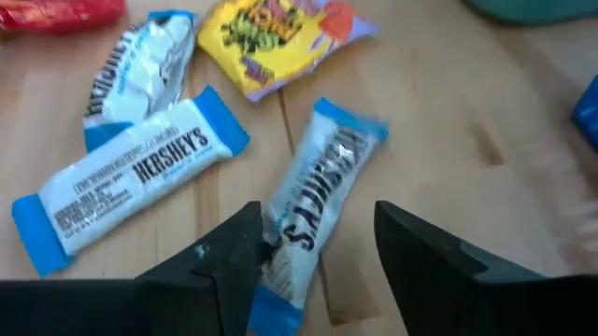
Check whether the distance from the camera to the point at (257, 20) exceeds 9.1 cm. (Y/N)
Y

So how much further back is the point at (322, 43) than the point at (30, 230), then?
3.5 cm

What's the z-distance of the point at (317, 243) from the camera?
10.3 cm

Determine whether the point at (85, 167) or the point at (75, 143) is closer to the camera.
the point at (85, 167)

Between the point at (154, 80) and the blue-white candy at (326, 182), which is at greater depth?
the point at (154, 80)

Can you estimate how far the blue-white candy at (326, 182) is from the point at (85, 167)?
9.4 cm

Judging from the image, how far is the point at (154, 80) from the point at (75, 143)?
4.8 cm

